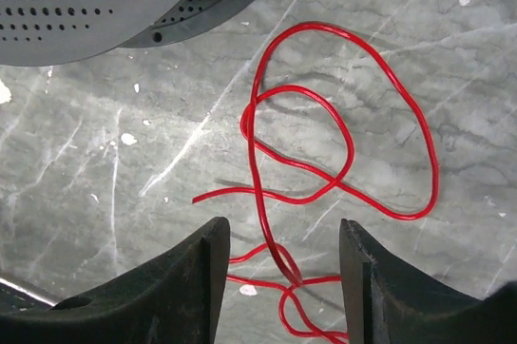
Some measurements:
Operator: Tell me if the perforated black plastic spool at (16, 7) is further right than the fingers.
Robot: no
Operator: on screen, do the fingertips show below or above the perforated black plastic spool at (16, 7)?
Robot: below
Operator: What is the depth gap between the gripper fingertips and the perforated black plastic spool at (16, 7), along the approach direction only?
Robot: 0.041 meters
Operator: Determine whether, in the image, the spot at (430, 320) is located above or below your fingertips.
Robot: below
